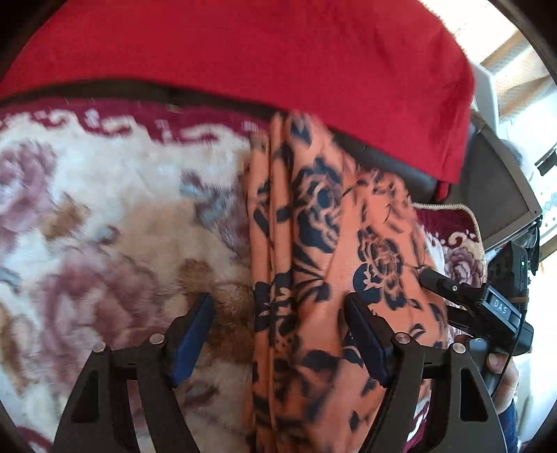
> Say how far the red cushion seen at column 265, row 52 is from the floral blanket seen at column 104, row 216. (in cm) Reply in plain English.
A straight line from the red cushion seen at column 265, row 52 to the floral blanket seen at column 104, row 216 would be 29.7 cm long.
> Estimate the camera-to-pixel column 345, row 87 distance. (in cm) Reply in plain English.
Pixel column 345, row 87 has a depth from the camera of 28.3 cm.
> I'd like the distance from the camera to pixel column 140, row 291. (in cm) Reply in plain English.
Relative to the camera, pixel column 140, row 291 sits at a depth of 10.9 cm.
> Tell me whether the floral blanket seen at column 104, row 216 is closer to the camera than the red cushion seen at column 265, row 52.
Yes.
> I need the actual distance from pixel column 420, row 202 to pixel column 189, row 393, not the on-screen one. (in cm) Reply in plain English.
The actual distance between pixel column 420, row 202 and pixel column 189, row 393 is close to 60.8 cm.
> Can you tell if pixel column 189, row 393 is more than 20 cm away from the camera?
No.
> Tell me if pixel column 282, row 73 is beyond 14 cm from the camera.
Yes.
